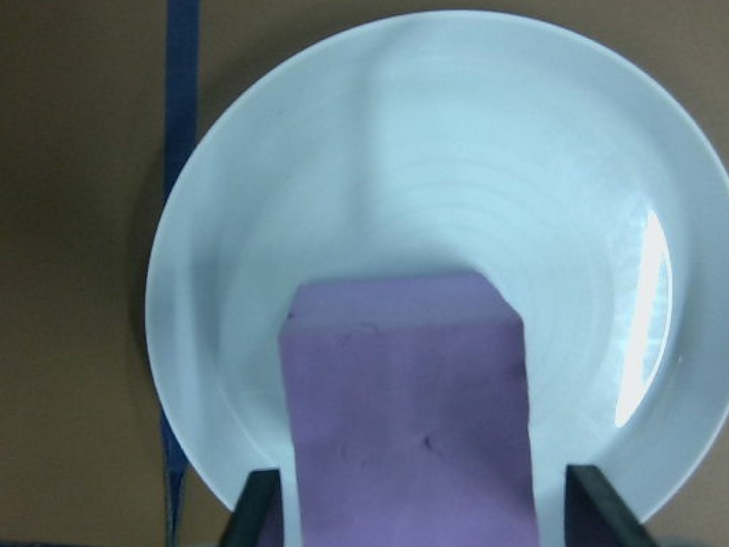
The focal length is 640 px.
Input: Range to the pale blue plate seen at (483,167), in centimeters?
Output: 20.9
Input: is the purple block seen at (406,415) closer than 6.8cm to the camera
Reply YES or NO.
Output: NO.
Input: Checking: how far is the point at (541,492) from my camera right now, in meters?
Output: 0.237
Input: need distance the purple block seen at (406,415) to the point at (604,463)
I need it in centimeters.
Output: 11.0
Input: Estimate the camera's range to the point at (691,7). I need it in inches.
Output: 7.9
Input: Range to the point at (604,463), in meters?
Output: 0.232
